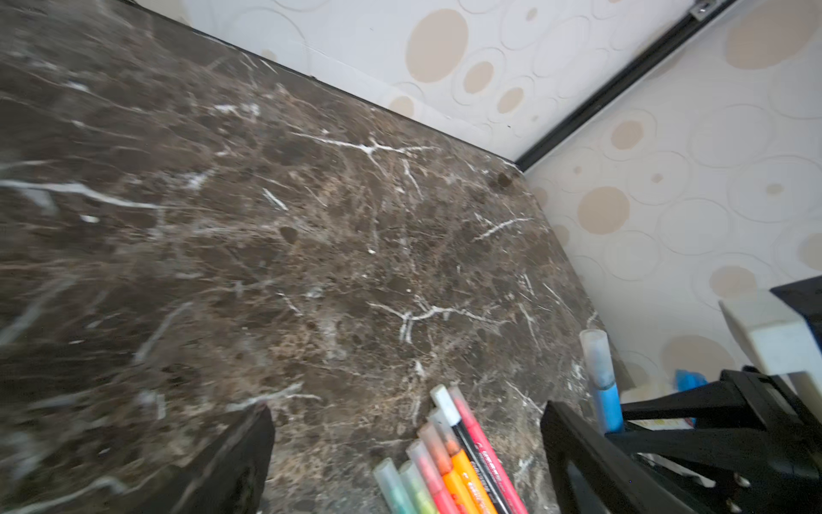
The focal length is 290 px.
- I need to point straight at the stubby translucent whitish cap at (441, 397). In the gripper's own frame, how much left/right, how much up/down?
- The sideways and vertical offset from the gripper's axis to the stubby translucent whitish cap at (441, 397) is 3.1 cm to the right and 13.8 cm down.
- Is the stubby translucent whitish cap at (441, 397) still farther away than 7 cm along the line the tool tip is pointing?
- yes
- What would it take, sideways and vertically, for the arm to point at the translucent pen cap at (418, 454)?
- You'd go 0.9 cm to the right and 14.6 cm down.
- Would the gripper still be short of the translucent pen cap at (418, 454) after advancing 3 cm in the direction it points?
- yes
